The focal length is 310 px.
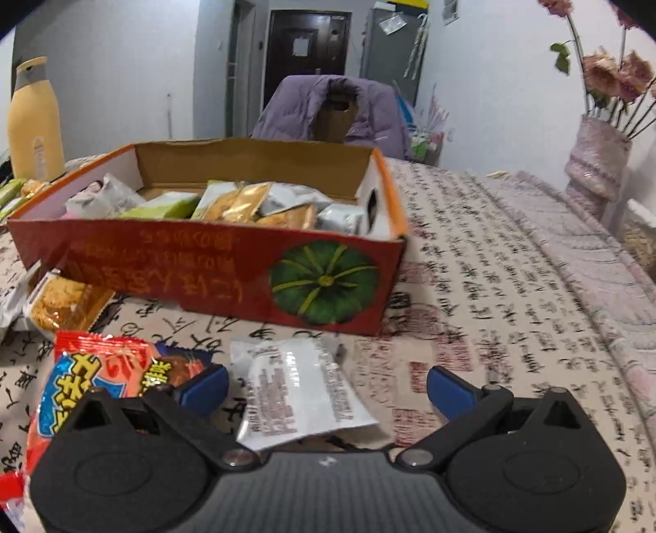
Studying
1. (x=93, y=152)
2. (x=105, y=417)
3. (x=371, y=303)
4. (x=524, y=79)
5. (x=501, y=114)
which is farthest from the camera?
(x=93, y=152)

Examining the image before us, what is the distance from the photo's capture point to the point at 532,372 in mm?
174

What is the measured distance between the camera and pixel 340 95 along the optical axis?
3.118 feet

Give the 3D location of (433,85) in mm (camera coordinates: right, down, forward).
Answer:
(810, -1622, 1835)

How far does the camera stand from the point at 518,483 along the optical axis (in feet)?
0.135

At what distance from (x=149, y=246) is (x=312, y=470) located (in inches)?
6.10

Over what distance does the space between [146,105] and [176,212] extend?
289.2cm

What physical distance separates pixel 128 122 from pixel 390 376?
3228mm

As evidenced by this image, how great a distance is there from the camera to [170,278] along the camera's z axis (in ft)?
0.554

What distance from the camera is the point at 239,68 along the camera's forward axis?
284.5 centimetres

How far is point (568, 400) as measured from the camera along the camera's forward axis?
0.066m

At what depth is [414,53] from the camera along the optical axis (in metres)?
2.072

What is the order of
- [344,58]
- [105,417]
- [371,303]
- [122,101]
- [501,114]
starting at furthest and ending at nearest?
1. [344,58]
2. [122,101]
3. [501,114]
4. [371,303]
5. [105,417]

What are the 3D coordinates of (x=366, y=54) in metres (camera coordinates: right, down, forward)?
(0.348, -2.236, 2.156)

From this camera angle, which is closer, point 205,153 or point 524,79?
point 205,153

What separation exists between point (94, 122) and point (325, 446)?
11.627 ft

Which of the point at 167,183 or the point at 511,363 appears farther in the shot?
the point at 167,183

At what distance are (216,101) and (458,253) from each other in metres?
3.270

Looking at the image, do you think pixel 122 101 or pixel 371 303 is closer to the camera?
pixel 371 303

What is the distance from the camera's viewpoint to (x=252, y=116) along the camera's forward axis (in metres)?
3.752

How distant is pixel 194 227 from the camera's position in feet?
0.471

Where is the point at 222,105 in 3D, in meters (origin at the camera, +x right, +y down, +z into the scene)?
(-1.161, -2.086, 2.718)

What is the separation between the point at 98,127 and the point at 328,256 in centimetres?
346.0
